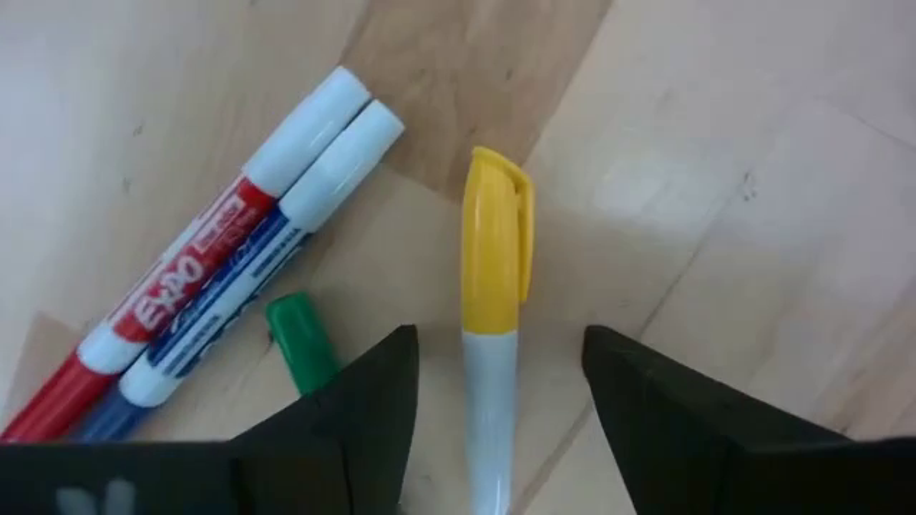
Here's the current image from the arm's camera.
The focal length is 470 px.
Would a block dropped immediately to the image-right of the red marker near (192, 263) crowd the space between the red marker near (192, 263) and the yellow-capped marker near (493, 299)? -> yes
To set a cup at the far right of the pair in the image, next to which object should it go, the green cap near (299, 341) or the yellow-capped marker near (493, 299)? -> the yellow-capped marker
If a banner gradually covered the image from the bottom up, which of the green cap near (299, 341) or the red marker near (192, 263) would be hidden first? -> the green cap
